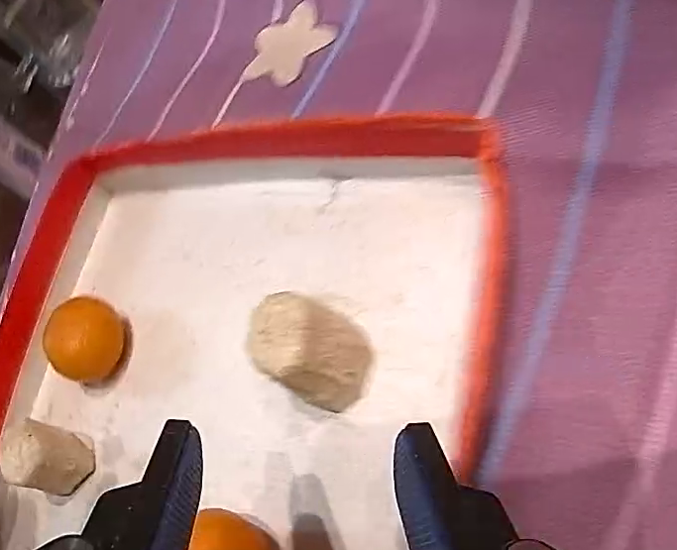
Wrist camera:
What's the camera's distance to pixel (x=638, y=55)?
193 millimeters

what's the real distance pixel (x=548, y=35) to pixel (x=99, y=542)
224 millimeters

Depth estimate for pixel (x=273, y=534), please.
178 millimeters

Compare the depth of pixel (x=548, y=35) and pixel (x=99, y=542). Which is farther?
pixel (x=548, y=35)

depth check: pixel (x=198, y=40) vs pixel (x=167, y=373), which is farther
pixel (x=198, y=40)

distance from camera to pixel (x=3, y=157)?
329 millimeters

